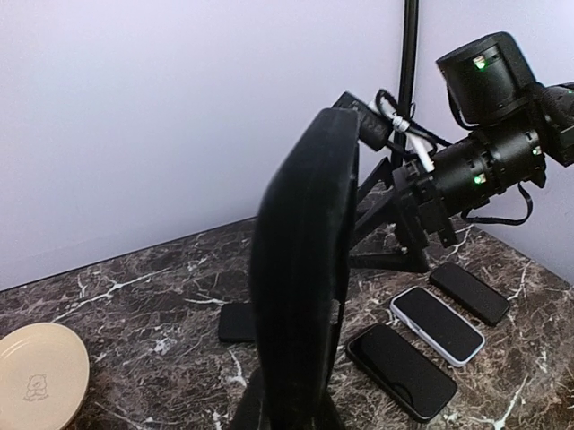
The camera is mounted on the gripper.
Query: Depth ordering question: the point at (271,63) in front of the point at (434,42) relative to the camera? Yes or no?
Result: Yes
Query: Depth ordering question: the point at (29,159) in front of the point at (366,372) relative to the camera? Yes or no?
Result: No
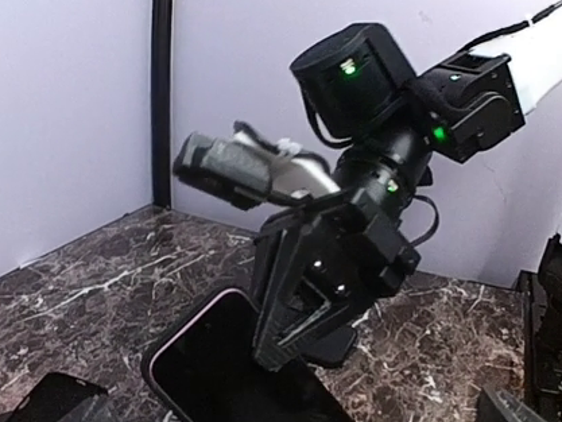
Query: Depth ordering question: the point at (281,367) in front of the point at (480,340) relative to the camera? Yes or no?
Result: Yes
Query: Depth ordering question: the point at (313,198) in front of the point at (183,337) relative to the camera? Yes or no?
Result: No
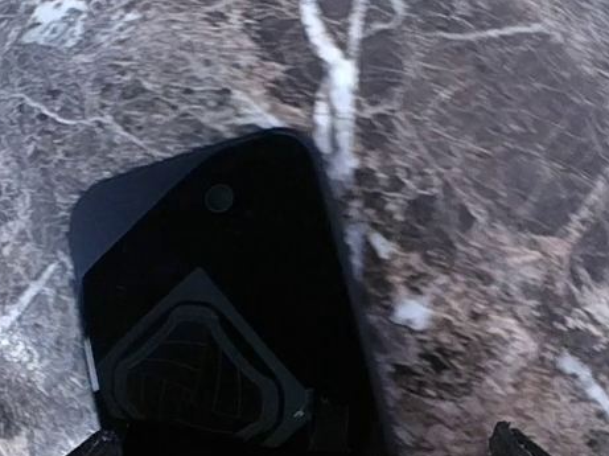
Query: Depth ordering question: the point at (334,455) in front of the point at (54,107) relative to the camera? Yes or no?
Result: Yes
